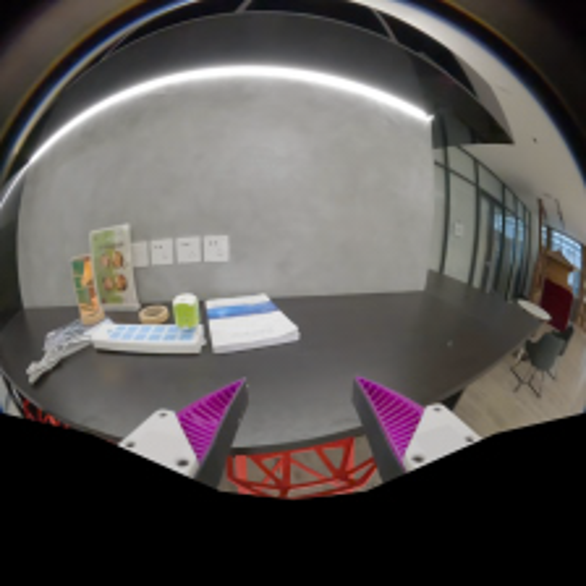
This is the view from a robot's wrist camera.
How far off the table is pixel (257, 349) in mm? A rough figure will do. 0 millimetres.
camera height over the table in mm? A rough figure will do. 300 millimetres.
